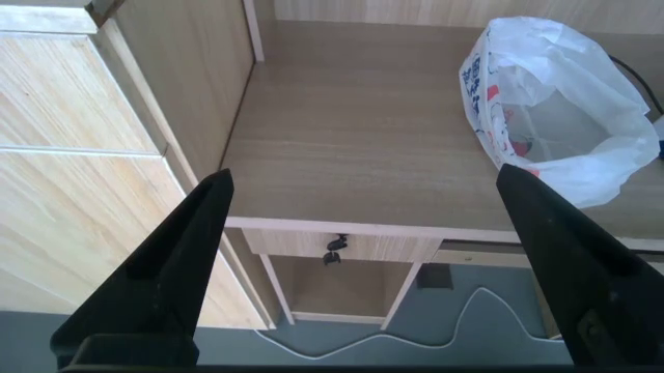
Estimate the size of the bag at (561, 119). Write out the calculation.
Physical size ~ 27.5 cm
Endpoints: (479, 37), (623, 181)
Size in the image = sqrt((623 - 479)**2 + (181 - 37)**2) = 204 px
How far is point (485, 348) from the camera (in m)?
1.018
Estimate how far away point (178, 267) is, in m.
0.086
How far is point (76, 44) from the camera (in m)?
0.255
